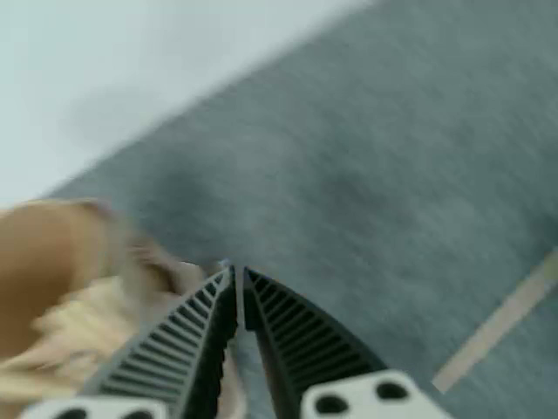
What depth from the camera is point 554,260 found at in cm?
27.6

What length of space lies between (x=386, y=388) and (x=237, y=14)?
1.132ft

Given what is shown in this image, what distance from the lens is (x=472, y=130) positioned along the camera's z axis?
30.0 centimetres

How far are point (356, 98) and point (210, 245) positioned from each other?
0.540 feet

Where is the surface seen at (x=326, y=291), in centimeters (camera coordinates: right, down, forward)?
(4.1, 6.3, 29.0)

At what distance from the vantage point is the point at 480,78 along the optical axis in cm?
30.9

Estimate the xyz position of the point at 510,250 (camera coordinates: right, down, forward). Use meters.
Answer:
(0.169, 0.032, 0.280)

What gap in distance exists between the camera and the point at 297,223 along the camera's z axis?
0.302m

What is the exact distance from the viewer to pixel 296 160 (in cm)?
31.3

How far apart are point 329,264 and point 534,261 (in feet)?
0.465

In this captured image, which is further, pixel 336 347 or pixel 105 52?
pixel 105 52

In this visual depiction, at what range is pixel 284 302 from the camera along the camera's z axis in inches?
4.29

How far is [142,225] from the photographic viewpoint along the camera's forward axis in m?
0.318

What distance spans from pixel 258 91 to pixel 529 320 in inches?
10.33

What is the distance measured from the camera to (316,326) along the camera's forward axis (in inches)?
3.89

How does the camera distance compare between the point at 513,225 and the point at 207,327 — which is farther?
the point at 513,225

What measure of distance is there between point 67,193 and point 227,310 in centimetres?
27.0

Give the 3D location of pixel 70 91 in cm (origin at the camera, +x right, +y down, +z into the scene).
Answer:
(-17.4, -9.9, 34.8)

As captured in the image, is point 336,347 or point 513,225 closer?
point 336,347

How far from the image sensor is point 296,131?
0.319 meters
